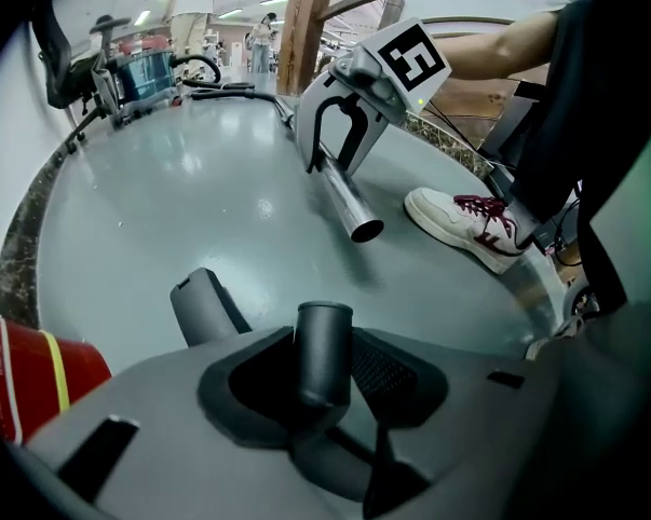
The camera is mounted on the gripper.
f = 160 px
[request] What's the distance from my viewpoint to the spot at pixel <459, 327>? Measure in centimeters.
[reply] Maybe 19.0 centimeters.
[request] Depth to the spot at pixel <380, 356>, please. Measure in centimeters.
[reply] About 6.6 centimeters.
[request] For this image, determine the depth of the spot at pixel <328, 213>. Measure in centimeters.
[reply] It's 24.0 centimeters away.
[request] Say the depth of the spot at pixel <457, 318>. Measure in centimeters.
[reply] 19.6 centimeters.
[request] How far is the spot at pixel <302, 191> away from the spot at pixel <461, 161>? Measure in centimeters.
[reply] Approximately 93.5 centimeters.
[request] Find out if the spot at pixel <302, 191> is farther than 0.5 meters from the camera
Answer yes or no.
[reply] no
